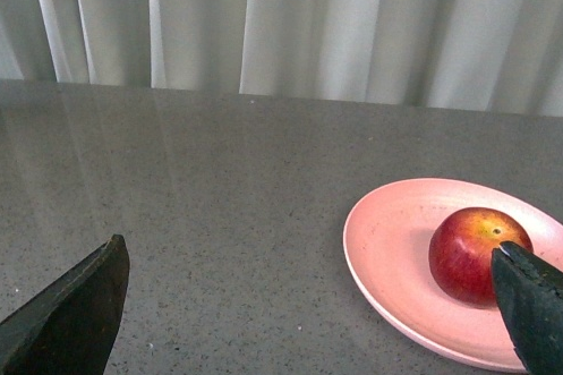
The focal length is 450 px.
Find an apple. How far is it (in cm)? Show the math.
Pixel: (469, 248)
Edge pixels: (446, 292), (503, 213)
Size in pixels = sqrt((503 - 446)**2 + (292 - 213)**2) = 97 px
Real size ~ 8.1 cm
Distance = focal length * real size / size in pixels = 450 * 8.1 / 97 = 37.6 cm
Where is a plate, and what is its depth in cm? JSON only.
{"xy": [390, 256], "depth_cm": 42.8}
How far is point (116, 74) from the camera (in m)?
0.770
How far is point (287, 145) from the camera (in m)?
0.614
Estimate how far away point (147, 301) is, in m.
0.384
